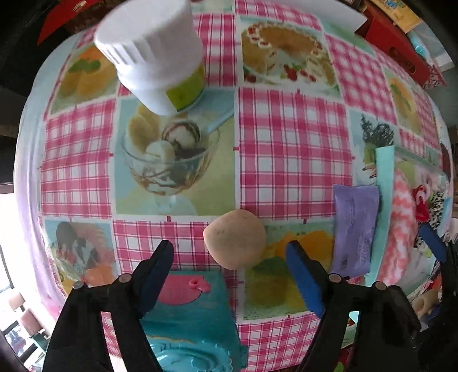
Query: In pixel coordinates with the origin at the top-left and y increasing downward, which has the smaller y value: the beige egg-shaped squishy toy at 234,239 or the white bottle at 150,71?
Result: The white bottle.
Query: Suppose someone rolled the beige egg-shaped squishy toy at 234,239 directly at the white bottle at 150,71. Would it head toward the left or right of the photo?
Result: Left.
Query: If objects are stored in an array ordered by image column, with index 0 at the left, which gets the last index: the beige egg-shaped squishy toy at 234,239 or the white bottle at 150,71?
Result: The beige egg-shaped squishy toy.
Query: If someone wrongly assumed the white bottle at 150,71 and the beige egg-shaped squishy toy at 234,239 were equally far from the camera, would they underestimate or overestimate how big the beige egg-shaped squishy toy at 234,239 is compared with the white bottle at 150,71?
Result: Underestimate.
Query: Viewing this photo on a small screen that starts at the top and scrolls down, which of the white bottle at 150,71 or the beige egg-shaped squishy toy at 234,239 comes into view first?
Result: The white bottle.
